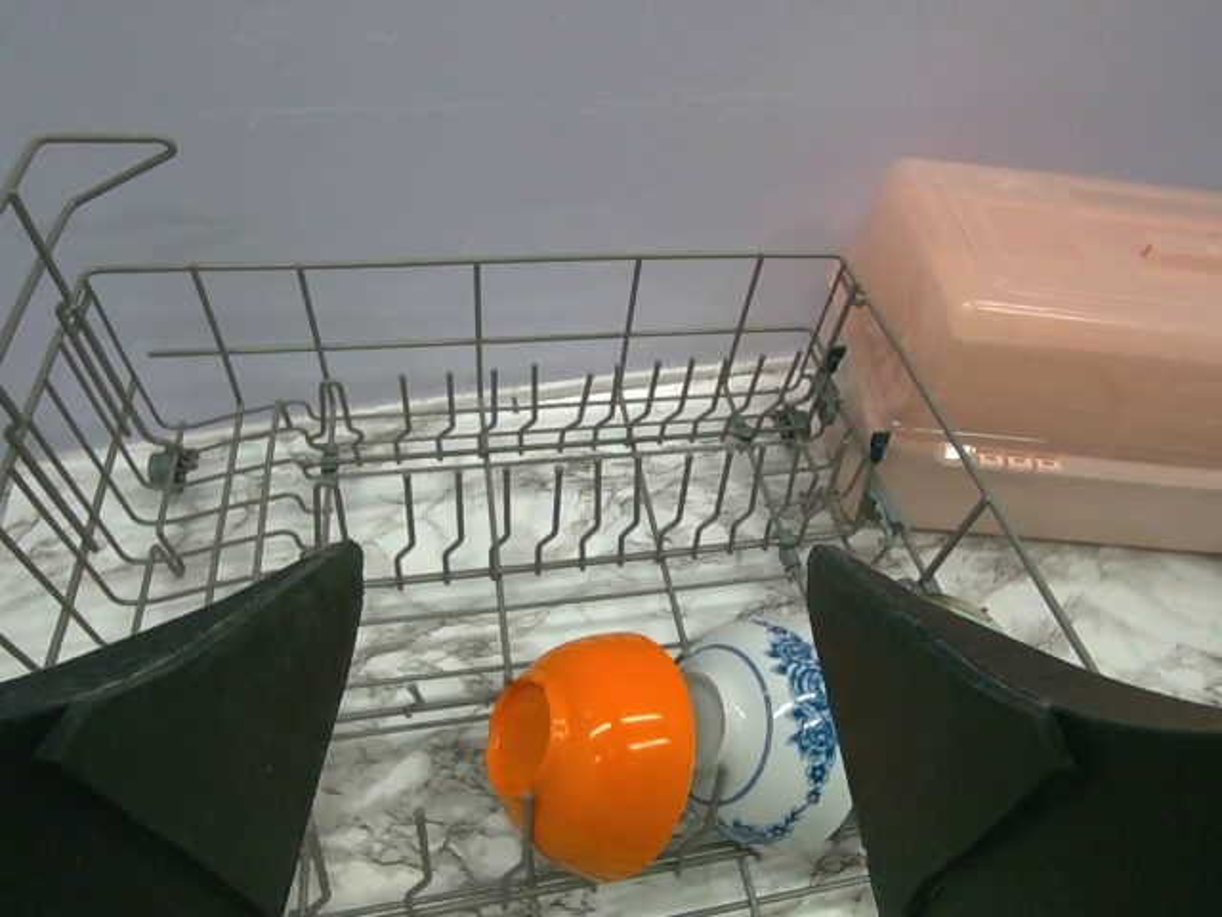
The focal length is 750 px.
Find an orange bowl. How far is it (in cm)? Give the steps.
Pixel: (592, 734)
Edges: (528, 668), (672, 831)
Size in pixels = sqrt((672 - 528)^2 + (831 - 668)^2) = 217 px
Real size: about 9.6 cm
Distance = focal length * real size / size in pixels = 750 * 9.6 / 217 = 33.2 cm
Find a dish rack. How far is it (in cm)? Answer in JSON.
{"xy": [663, 482], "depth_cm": 59.6}
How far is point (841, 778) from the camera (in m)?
0.336
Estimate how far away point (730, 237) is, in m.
0.576
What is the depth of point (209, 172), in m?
0.444
